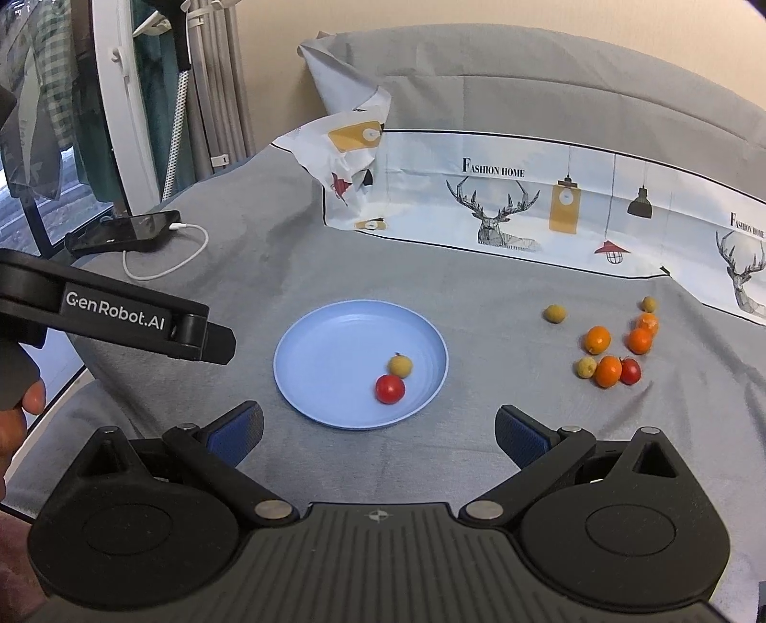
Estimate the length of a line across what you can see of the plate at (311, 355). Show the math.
Physical size ≈ 19.5 cm
Edge pixels: (273, 365), (448, 365)
Size in the image = 448 − 273 = 175 px
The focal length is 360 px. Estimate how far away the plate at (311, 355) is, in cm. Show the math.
Depth = focal length × physical size / size in the image = 360 × 19.5 / 175 = 40.1 cm
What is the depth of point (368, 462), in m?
0.322
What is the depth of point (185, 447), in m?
0.076
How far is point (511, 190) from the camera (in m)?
0.654
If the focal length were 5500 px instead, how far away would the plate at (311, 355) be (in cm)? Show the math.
Depth = focal length × physical size / size in the image = 5500 × 19.5 / 175 = 612.9 cm
